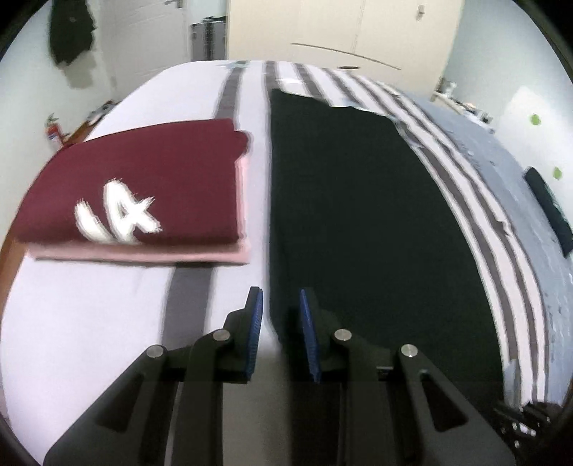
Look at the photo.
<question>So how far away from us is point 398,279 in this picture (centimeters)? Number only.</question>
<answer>21.0</answer>
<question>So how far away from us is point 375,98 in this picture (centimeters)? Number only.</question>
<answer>54.4</answer>
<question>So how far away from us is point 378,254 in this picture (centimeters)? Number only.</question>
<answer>22.3</answer>
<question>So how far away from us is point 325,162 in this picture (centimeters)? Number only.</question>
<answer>29.8</answer>
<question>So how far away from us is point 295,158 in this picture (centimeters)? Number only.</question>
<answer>29.3</answer>
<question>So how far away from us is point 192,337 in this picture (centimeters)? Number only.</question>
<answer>15.7</answer>
